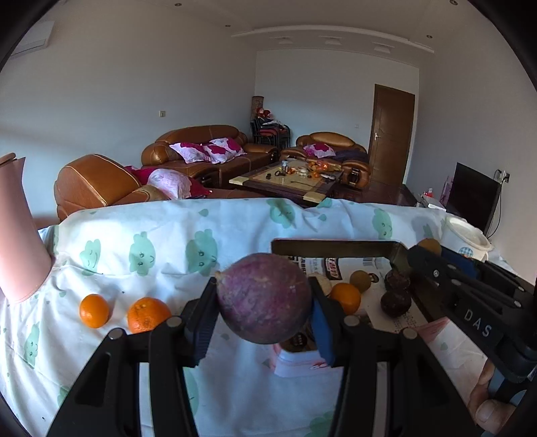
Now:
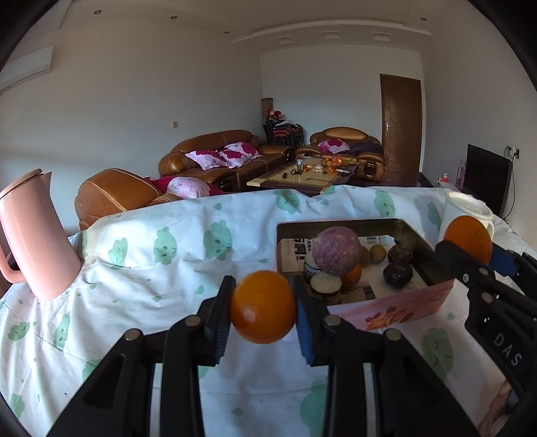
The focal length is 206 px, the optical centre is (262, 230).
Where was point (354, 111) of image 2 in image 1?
[344, 117]
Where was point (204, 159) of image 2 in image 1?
[187, 152]
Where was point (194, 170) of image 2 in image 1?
[177, 163]
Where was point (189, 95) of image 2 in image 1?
[180, 86]
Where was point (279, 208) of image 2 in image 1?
[272, 221]
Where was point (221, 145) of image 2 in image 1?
[206, 139]
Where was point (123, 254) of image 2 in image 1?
[95, 258]
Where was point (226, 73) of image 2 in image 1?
[221, 66]
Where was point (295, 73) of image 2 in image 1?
[290, 74]
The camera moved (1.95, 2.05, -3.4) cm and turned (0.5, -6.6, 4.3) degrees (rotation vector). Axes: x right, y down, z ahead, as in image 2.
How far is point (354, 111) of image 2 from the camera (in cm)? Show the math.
In image 1: (344, 117)
Lens distortion: too large to triangulate
Depth ≈ 335.1 cm
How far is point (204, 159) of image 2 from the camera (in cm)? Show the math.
In image 1: (187, 152)
Lens distortion: too large to triangulate
Depth ≈ 225.6 cm
